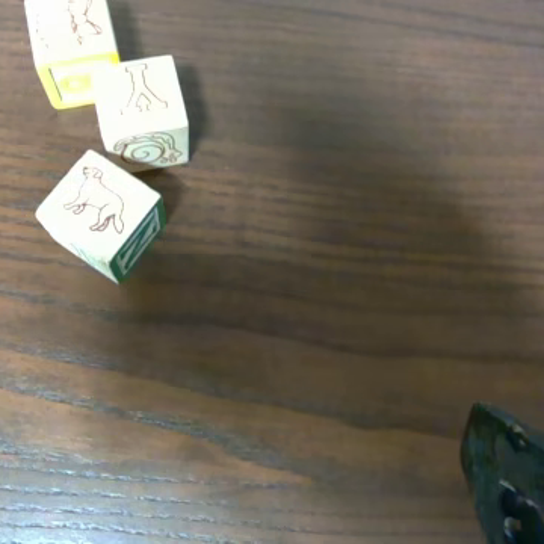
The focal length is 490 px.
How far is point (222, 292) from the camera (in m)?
0.185
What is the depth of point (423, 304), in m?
0.188
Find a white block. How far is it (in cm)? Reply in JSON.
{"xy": [142, 114], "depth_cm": 16.8}
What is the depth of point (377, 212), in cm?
19.7
